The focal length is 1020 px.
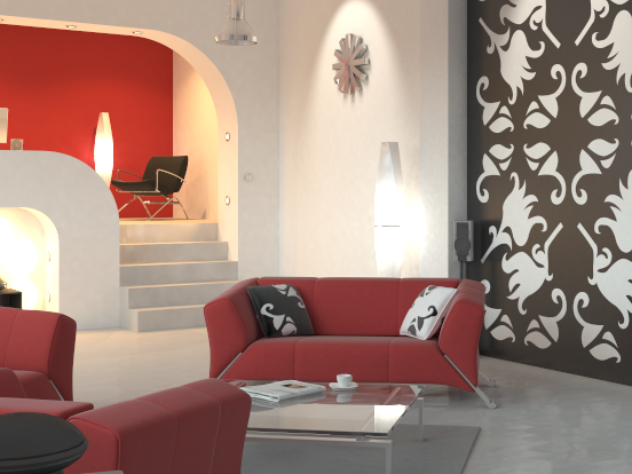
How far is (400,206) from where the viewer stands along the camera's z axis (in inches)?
341

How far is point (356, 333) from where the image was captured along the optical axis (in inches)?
276

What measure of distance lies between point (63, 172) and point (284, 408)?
18.8 feet

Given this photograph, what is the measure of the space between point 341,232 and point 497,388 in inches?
140

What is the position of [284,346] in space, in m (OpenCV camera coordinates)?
(-0.19, 0.69, 6.48)

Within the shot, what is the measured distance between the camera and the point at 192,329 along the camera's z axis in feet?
33.3

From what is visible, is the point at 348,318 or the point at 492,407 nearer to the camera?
the point at 492,407

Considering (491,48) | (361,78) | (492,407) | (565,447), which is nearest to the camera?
(565,447)

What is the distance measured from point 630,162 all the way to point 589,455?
249 cm

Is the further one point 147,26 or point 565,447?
point 147,26

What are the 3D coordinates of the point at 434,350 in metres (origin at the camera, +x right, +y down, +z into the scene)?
(0.74, 0.71, 6.32)

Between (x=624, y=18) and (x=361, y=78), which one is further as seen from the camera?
(x=361, y=78)

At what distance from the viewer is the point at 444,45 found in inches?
327

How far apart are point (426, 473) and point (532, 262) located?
325 centimetres

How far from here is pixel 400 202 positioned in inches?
342

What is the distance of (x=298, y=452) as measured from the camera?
530 cm

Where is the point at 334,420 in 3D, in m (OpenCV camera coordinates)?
(0.09, 0.85, 4.74)

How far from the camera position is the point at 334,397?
5.26 metres

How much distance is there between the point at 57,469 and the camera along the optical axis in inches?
30.6

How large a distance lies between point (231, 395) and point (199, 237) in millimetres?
7866

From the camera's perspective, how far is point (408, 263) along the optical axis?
9193 millimetres

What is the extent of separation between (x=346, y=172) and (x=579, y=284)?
3.34 metres

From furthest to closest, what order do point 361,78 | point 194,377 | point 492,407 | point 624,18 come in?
point 361,78 → point 194,377 → point 624,18 → point 492,407
